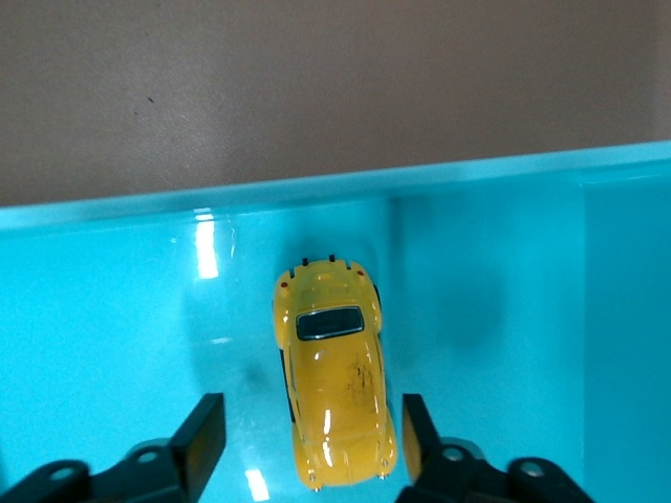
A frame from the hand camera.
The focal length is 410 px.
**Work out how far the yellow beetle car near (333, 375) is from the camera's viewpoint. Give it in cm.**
14.4

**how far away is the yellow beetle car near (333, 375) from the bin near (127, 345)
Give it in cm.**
9.7

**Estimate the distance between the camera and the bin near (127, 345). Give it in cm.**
17.7

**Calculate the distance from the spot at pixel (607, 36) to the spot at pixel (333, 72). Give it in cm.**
12.5

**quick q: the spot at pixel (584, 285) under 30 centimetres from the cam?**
Yes.

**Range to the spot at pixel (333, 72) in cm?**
17.0

